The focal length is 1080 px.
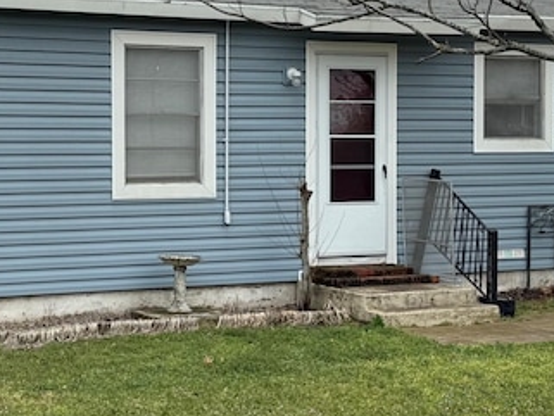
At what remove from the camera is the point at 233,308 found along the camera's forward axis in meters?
9.80

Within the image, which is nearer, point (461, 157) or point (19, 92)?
point (19, 92)

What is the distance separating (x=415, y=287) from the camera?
32.9 ft

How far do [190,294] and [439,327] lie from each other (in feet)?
7.11

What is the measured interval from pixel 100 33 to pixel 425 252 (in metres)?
3.84

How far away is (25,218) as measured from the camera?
353 inches

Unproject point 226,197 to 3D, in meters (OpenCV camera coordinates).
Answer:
(-0.45, -0.09, 9.78)

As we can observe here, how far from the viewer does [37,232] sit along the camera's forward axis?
901 cm

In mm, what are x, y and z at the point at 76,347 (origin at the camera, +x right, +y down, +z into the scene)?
(-1472, 1031, 7901)

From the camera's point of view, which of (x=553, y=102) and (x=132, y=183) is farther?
(x=553, y=102)

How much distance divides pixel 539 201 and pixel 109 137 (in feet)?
15.0

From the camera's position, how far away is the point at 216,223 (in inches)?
385

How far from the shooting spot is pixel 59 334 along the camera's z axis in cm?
820

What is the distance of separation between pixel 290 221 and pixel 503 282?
2424mm

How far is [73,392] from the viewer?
21.1 feet

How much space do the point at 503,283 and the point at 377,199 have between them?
5.36 ft

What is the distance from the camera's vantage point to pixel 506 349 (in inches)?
319

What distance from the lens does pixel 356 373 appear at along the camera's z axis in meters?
7.07

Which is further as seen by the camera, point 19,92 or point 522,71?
point 522,71

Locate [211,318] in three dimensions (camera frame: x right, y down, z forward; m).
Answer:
(-0.54, 0.91, 8.90)

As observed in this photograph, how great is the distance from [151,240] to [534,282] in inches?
162
